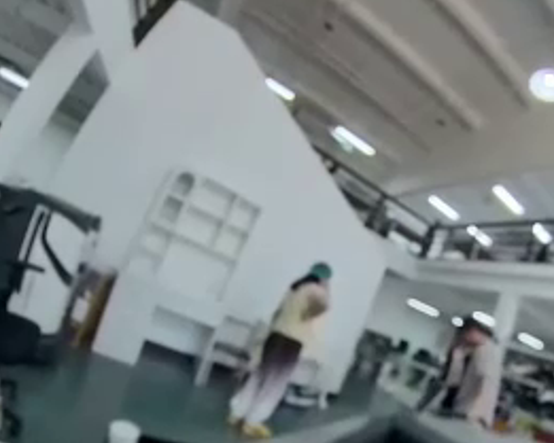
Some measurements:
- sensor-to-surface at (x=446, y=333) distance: 26.6 ft
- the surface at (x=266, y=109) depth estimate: 12.1 ft
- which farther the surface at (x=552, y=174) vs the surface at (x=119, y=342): the surface at (x=552, y=174)
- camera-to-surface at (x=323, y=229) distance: 12.4 ft
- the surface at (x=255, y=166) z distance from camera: 11.7 ft
